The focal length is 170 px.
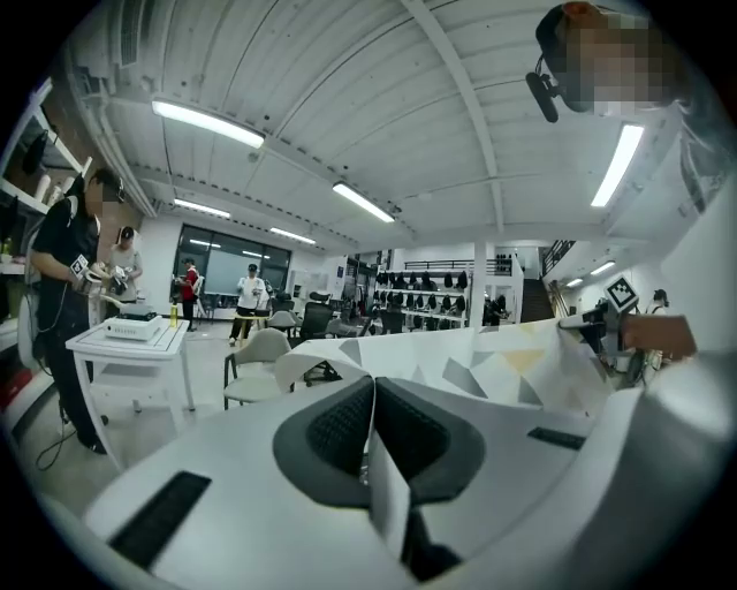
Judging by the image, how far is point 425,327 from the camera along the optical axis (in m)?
3.103

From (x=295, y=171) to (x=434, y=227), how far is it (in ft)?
9.894

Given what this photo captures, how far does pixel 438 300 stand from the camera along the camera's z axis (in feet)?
10.196

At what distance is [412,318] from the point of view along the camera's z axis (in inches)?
128.49

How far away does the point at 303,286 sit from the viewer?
15.704 ft

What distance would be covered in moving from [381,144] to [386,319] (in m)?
2.703

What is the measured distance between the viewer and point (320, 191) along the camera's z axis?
8.892 feet

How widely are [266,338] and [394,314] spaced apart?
7.368ft

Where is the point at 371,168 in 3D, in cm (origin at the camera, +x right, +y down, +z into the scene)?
(-0.1, -171.0, 211.1)

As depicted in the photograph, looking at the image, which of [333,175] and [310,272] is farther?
[310,272]

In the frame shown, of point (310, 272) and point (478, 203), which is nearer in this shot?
point (478, 203)

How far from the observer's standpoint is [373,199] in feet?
9.482

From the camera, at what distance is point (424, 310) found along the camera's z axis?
316.6cm

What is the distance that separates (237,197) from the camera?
8.835 ft

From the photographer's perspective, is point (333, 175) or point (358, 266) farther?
point (358, 266)

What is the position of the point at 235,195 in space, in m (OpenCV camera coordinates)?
(-2.674, -1.914, 2.647)

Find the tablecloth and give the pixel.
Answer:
(507, 356)

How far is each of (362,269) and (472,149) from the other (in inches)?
169.88
